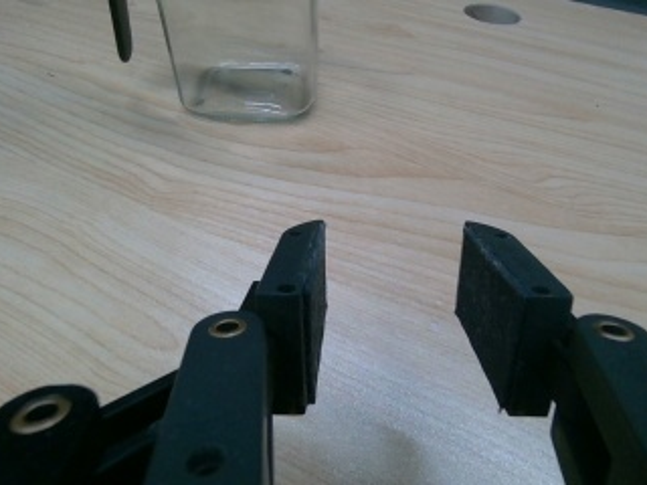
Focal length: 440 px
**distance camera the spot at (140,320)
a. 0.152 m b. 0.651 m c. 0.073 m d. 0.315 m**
a

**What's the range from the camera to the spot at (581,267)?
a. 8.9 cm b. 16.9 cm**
b

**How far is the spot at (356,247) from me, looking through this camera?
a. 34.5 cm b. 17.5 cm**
b

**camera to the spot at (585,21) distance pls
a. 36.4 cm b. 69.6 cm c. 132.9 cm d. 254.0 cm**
a

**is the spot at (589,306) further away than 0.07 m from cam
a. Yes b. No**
a

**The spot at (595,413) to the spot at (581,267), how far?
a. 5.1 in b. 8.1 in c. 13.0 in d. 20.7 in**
a

